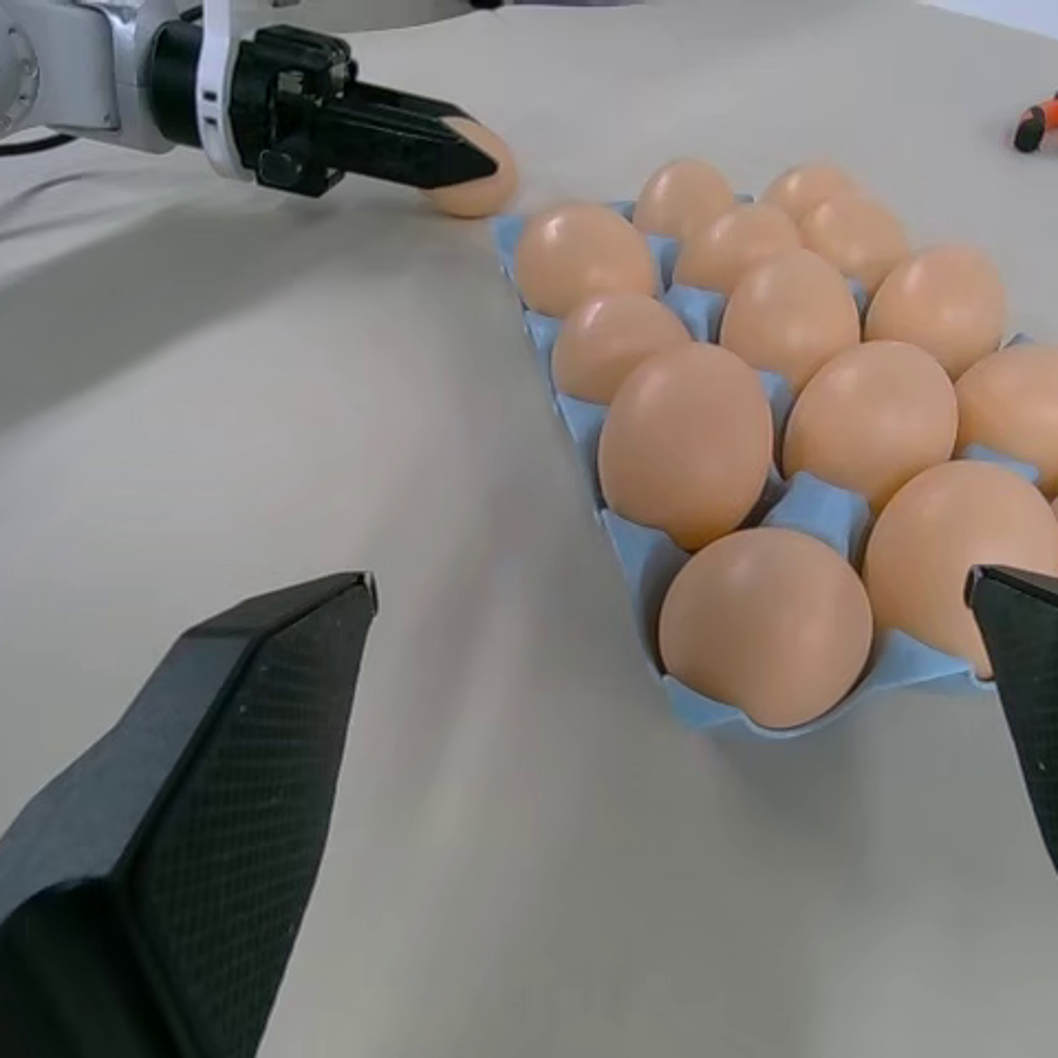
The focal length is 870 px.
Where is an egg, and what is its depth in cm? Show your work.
Position in the image: (765, 616)
Edges: (679, 574), (860, 670)
Size in the image = √((860 - 679)² + (670 - 574)²) = 205 px
Real size ≈ 4.0 cm
Distance from the camera = focal length × real size / size in the image = 870 × 4.0 / 205 = 17.0 cm
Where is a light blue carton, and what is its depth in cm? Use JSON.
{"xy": [805, 505], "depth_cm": 19.8}
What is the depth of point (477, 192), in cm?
36.6
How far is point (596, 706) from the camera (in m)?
0.196
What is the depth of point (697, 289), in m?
0.268
